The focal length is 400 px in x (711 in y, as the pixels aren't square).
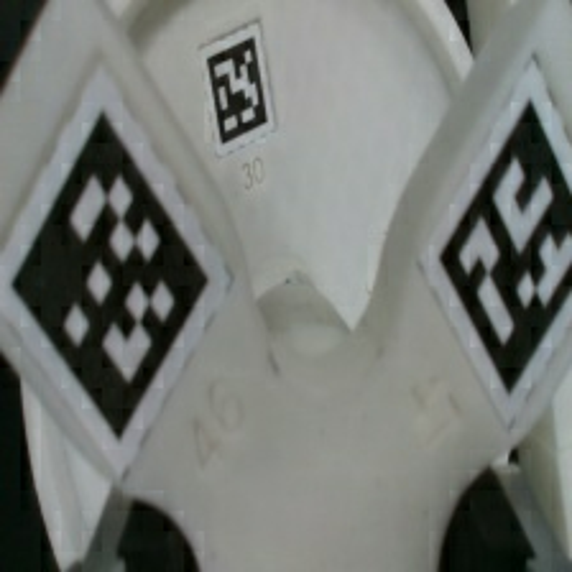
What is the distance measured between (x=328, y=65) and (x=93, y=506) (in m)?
0.132

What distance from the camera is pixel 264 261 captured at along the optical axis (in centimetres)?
15.8

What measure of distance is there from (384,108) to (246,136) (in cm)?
5.8

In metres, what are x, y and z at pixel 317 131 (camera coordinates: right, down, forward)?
(0.012, -0.035, 0.169)

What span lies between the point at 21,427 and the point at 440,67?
0.645 ft

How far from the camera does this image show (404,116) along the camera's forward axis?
17.0 centimetres

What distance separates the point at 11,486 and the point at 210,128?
4.83 inches

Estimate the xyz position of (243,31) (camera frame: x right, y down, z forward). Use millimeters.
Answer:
(-19, -57, 163)

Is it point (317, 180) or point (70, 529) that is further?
point (317, 180)

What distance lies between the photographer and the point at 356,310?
15.2 centimetres

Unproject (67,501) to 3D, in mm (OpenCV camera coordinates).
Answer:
(-80, 45, 145)

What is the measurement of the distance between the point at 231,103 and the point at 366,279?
0.068 meters

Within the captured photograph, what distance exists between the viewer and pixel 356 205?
0.172 m

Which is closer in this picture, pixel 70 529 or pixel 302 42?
pixel 70 529

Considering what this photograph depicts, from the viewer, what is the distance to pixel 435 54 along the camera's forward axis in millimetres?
166

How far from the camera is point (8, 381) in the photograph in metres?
0.171

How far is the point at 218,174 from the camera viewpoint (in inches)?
6.59

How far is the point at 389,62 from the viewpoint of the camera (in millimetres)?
168

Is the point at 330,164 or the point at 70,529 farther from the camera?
the point at 330,164

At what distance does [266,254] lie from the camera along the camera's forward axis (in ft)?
0.525

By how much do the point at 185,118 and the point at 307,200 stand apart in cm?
5.4
